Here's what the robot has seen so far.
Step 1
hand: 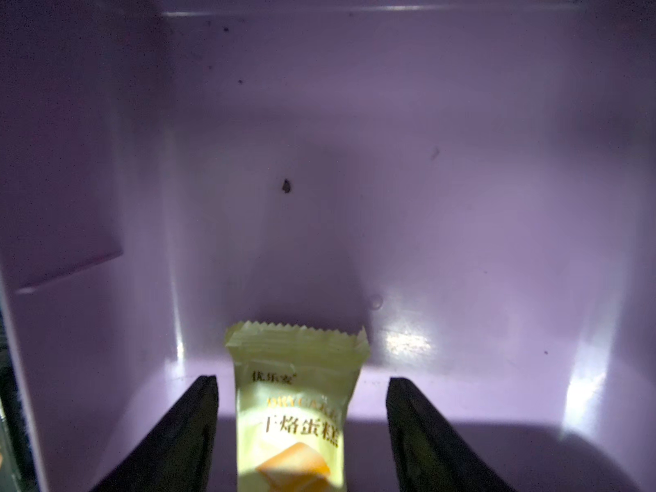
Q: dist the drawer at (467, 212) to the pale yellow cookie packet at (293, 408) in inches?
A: 3.7 in.
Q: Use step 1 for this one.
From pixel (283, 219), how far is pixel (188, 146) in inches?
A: 1.8 in.
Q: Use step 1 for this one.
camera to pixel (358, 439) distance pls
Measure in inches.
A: 4.9 in.
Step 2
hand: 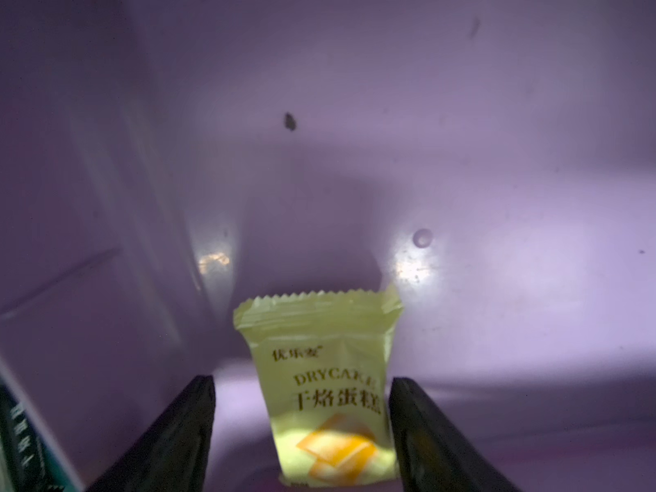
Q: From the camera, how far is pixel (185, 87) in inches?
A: 3.1 in.
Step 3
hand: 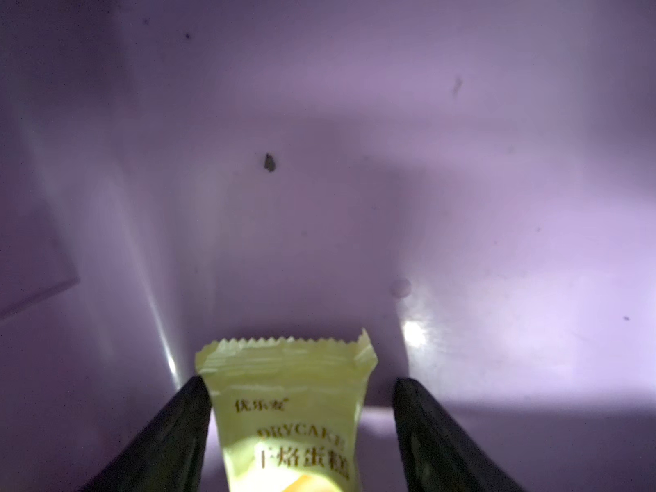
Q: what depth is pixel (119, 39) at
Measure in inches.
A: 2.7 in.
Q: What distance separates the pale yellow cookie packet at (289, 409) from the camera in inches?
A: 3.3 in.
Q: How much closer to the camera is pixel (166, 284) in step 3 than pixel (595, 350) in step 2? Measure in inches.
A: 1.1 in.
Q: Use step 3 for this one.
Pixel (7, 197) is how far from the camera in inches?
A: 2.5 in.
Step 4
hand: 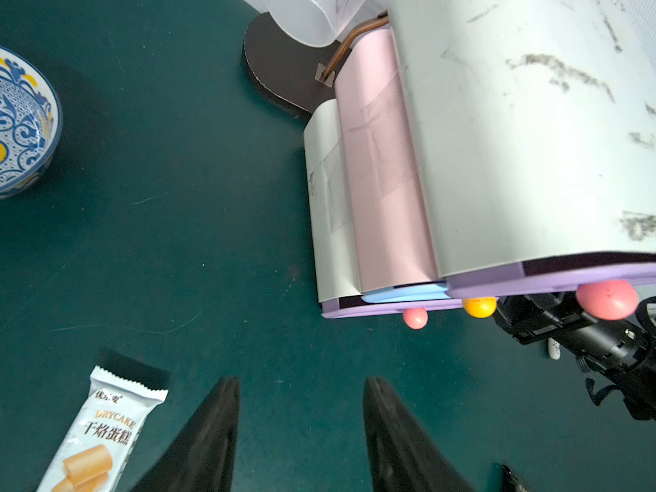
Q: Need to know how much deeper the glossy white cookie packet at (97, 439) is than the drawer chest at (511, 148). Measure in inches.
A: 1.6 in.
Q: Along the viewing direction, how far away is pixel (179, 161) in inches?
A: 10.5 in.
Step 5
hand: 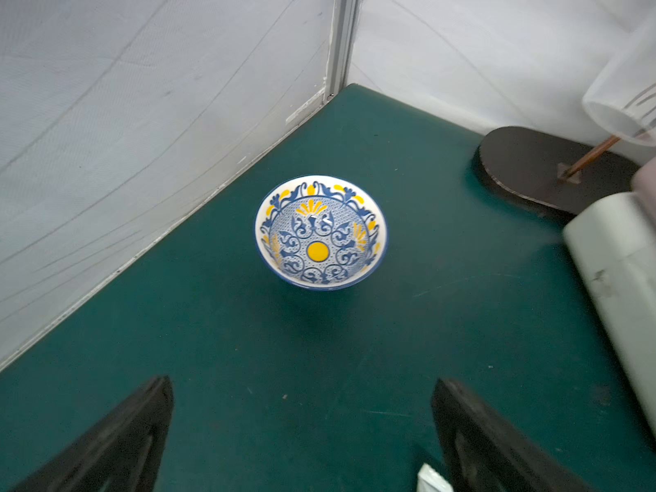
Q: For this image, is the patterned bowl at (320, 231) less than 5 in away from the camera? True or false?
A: False.
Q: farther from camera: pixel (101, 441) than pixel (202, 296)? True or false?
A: False.
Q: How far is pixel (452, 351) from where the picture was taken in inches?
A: 10.2 in.
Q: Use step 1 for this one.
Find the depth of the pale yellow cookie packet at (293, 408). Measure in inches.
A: 3.9 in.
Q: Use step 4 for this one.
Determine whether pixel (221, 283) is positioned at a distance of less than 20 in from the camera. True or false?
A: True.
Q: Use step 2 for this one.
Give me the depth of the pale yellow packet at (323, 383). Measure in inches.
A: 3.7 in.
